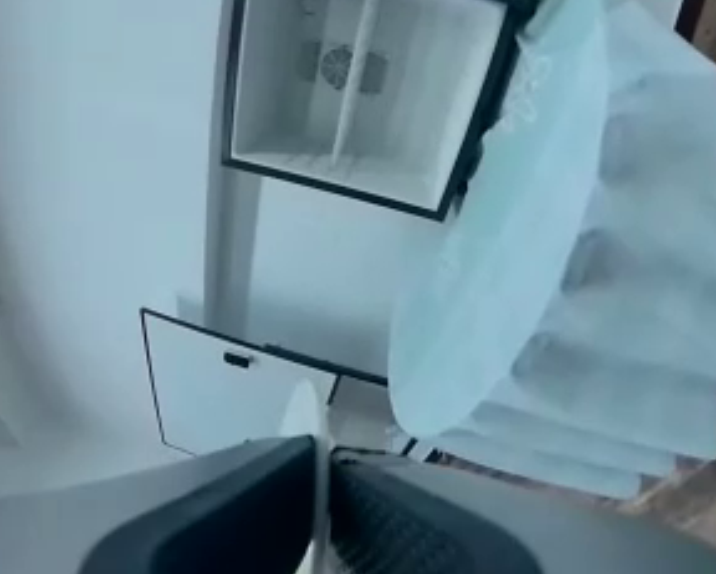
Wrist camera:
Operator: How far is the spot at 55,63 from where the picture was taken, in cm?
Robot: It's roughly 95.7cm from the lens.
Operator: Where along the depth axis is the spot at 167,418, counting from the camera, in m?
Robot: That's 1.860m.
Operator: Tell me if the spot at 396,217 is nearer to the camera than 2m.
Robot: yes
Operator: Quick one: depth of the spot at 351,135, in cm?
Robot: The depth is 79.3cm.
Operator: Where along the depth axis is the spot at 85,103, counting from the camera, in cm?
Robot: Roughly 104.6cm from the viewpoint.
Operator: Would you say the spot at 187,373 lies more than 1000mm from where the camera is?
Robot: yes
